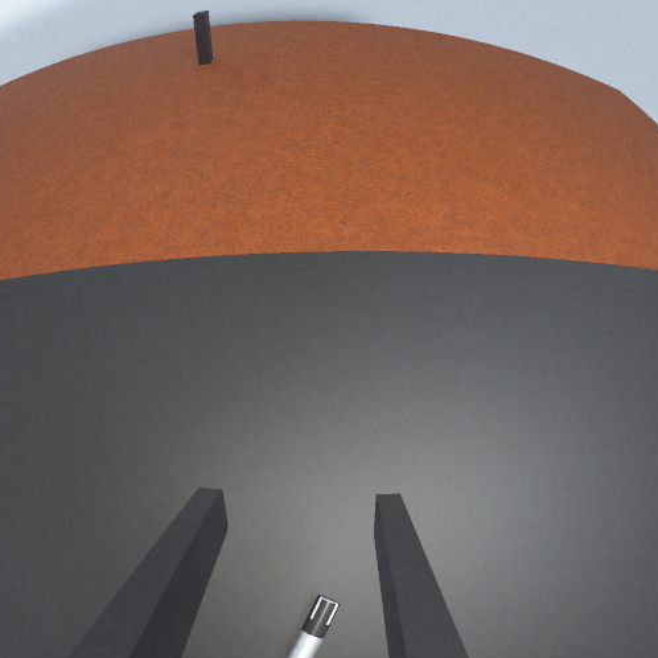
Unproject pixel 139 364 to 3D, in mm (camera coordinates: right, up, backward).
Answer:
(-106, -19, -190)

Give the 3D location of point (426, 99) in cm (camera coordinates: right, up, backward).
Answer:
(59.3, 142.9, -196.2)

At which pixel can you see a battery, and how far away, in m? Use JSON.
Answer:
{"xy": [309, 640], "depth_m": 0.117}

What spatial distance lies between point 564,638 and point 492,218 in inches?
59.12

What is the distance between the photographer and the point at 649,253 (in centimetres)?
140.8

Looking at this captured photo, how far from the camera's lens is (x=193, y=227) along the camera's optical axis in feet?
4.124

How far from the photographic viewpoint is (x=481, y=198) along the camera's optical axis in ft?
4.727

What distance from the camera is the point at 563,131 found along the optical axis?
2013 mm

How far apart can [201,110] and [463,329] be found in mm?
2137

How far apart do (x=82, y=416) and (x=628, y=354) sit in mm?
357

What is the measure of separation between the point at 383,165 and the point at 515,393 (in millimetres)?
1520

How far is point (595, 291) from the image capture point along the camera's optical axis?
0.781 ft

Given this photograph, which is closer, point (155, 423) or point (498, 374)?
point (155, 423)

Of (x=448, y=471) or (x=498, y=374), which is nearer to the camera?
(x=448, y=471)

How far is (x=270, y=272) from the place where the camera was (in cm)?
22.6

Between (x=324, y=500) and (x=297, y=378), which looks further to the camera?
(x=297, y=378)

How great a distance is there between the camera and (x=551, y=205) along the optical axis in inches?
58.39

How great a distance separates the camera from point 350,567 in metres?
0.143
